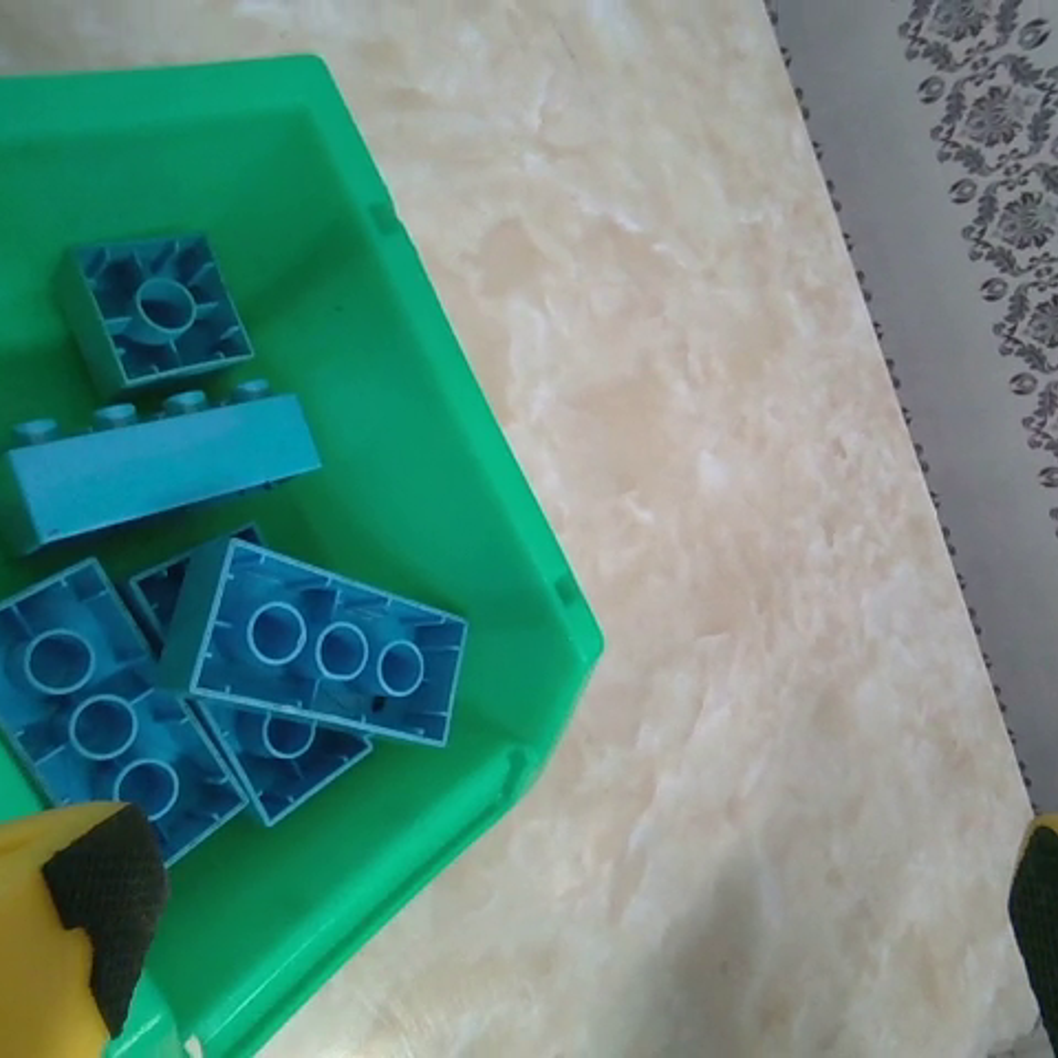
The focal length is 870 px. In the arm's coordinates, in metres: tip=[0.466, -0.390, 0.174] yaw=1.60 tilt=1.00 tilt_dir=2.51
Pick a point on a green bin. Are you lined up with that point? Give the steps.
Green bin: pixel (437, 397)
Where the gripper would land if lowered vertically: (163, 810)
Error right in the image ≈ 0.028 m
Error up in the image ≈ 0.086 m
Image right, in the arm's axes = (cos(yaw), sin(yaw)) = (cos(1.60), sin(1.60)) = (-0.029, 1.000)
Image up, in the arm's axes = (-sin(yaw), cos(yaw)) = (-1.000, -0.029)
Move = error right × image right + error up × image up = 0.028 × (-0.029, 1.000) + 0.086 × (-1.000, -0.029) = (-0.087, 0.026) m
Goal = tip + move = (0.466, -0.390) + (-0.087, 0.026) = (0.379, -0.364) m
Length of the move = √((-0.087)² + 0.026²) = 0.091 m
Lined up (within 0.02 m)? 0.091 ≥ 0.02, so no
